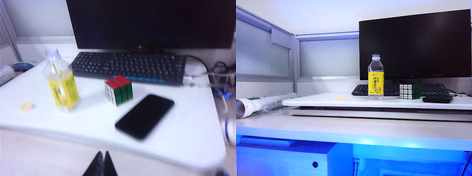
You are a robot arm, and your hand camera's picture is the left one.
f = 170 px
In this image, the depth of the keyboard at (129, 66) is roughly 0.606 metres.
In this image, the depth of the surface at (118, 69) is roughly 0.607 metres.
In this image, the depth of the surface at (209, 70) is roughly 0.614 metres.
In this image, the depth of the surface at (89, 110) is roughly 0.466 metres.
